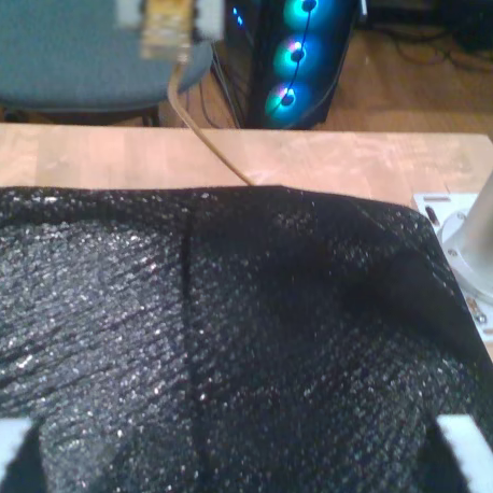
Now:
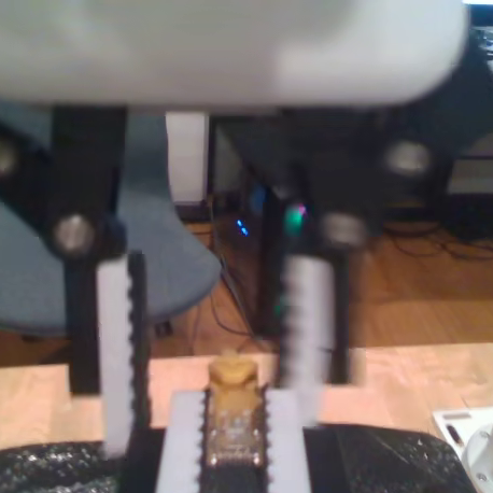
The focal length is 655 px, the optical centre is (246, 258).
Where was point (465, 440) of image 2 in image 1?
[441, 221]
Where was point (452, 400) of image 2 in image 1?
[435, 185]
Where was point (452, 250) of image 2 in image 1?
[455, 59]
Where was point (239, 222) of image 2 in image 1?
[235, 10]
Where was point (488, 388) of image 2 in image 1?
[471, 176]
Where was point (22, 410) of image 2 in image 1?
[6, 164]
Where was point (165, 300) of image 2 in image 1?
[152, 84]
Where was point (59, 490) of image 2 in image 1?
[46, 227]
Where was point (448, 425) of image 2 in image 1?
[427, 206]
